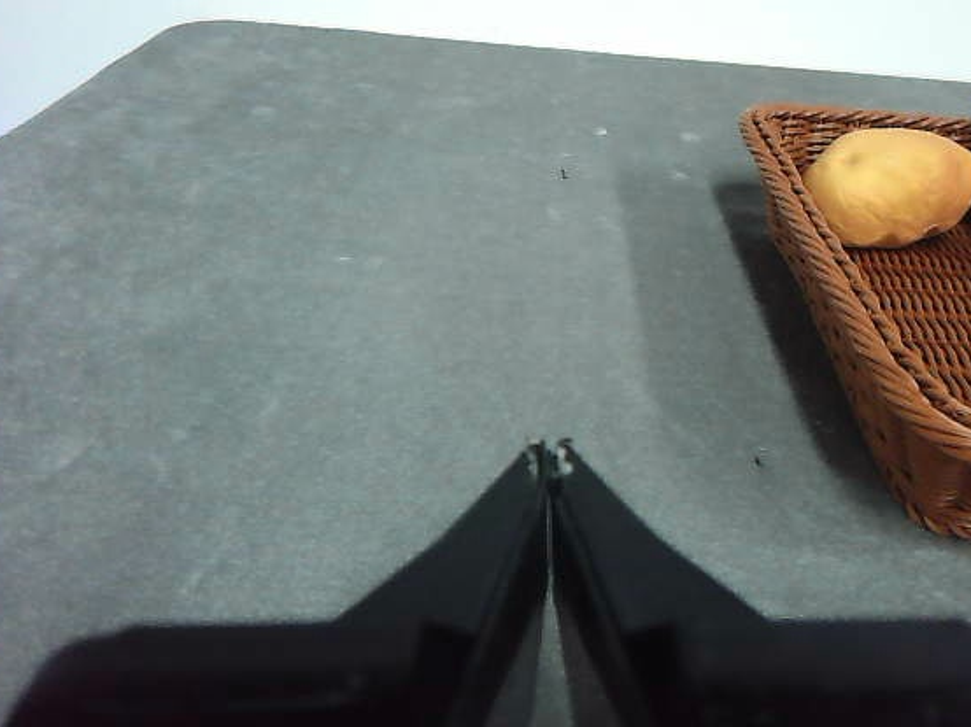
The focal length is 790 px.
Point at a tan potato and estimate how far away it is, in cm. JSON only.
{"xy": [889, 188], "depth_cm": 39.0}
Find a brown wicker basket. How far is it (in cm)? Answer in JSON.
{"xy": [928, 323], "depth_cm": 36.8}
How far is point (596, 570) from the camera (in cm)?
8.8
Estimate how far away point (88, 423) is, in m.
0.284
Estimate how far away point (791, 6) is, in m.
0.701
